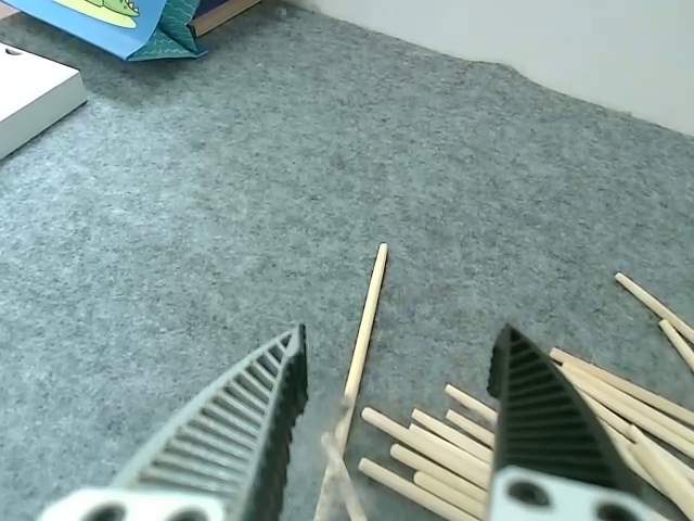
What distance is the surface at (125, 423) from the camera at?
It's 8.0 inches away.
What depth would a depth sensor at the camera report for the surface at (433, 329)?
I'd say 9.7 inches.
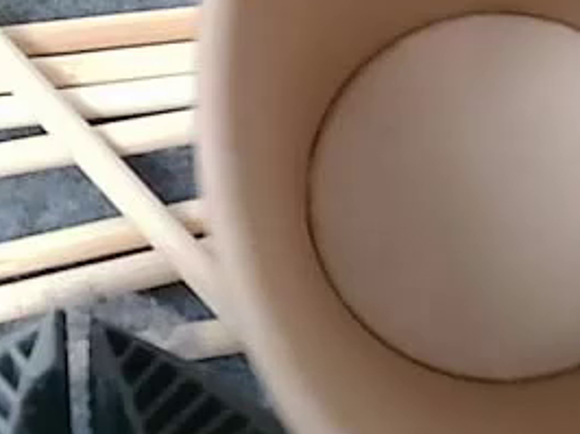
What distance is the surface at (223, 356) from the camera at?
It's 6.0 inches away.
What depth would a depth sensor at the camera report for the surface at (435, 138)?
I'd say 6.0 inches.
